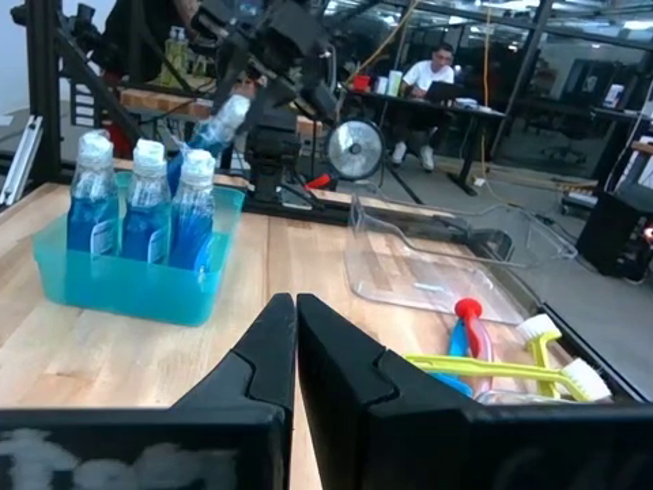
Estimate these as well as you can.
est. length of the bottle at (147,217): 11.1 cm
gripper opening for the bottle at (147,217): 3.8 cm
